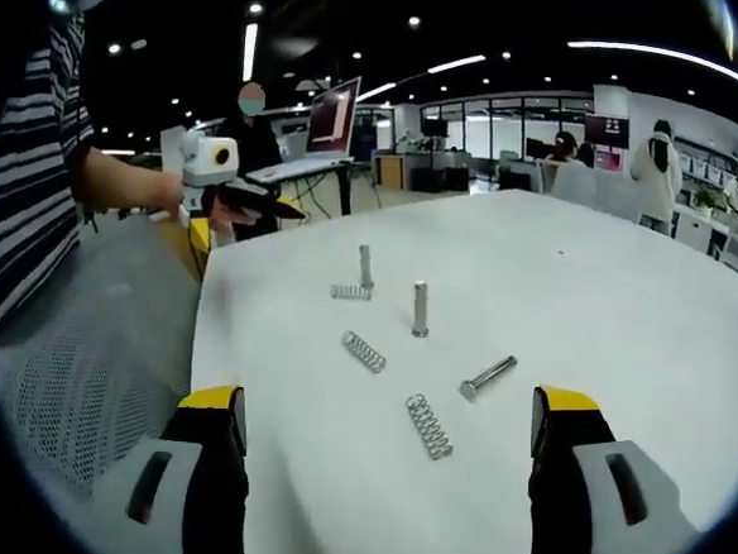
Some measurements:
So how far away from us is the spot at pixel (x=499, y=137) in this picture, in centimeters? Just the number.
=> 453.1
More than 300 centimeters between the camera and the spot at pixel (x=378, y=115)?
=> Yep.
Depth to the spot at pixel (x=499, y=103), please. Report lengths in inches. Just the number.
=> 164.6
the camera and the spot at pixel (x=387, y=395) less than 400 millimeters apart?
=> Yep.
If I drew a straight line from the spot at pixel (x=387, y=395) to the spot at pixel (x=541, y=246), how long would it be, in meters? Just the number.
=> 0.445
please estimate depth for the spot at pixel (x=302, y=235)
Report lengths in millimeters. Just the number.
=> 616
